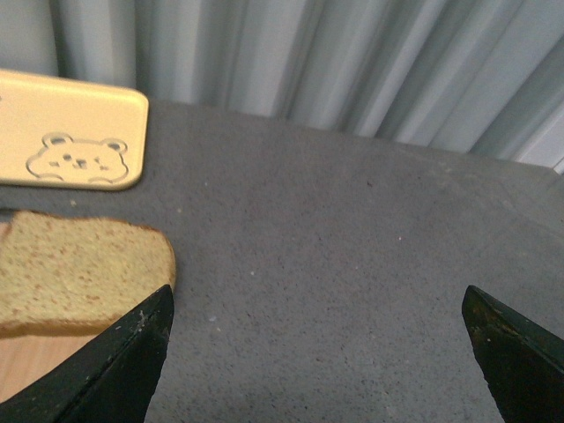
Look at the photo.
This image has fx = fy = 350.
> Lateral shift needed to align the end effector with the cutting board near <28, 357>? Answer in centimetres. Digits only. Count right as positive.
-19.4
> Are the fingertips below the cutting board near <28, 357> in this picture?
no
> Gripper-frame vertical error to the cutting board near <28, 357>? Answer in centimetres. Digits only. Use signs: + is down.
14.7
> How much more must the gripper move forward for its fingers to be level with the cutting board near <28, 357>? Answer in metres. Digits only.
0.092
